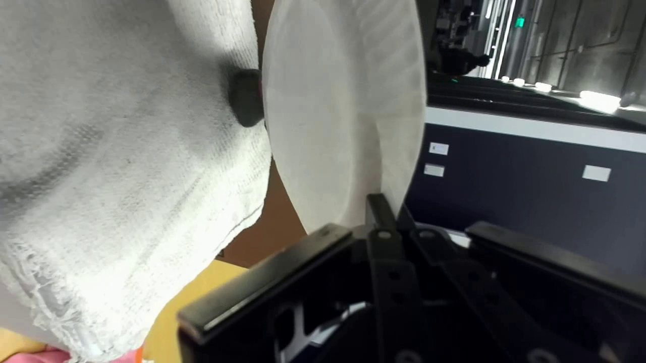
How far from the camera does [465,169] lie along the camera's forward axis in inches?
86.44

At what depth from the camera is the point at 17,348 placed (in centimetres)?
37.1

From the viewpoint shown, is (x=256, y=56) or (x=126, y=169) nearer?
(x=126, y=169)

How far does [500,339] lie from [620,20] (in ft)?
19.030

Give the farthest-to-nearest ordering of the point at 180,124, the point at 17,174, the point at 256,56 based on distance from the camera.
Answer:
the point at 256,56 > the point at 180,124 > the point at 17,174

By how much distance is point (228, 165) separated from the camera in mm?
395

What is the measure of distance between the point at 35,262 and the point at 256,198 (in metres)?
0.243

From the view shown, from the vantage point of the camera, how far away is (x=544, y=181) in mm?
1966

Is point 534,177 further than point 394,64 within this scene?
Yes

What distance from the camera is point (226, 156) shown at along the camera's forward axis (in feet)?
1.280

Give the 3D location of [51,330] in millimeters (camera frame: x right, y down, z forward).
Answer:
(-179, 99, 246)

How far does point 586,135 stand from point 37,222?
7.336ft

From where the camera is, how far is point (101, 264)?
0.865 feet

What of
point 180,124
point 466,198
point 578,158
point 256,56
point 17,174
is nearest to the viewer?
point 17,174

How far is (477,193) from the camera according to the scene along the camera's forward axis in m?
2.109

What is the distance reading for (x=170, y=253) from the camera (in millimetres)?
336

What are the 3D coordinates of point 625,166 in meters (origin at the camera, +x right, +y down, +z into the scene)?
(1.501, -0.076, 1.836)

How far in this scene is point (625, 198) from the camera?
1867mm

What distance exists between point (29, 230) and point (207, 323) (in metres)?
0.193

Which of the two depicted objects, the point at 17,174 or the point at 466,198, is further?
the point at 466,198

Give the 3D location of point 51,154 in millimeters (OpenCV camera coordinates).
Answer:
(-159, -16, 217)

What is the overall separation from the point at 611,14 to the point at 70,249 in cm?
592.9

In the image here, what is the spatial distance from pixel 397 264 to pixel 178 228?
283 mm
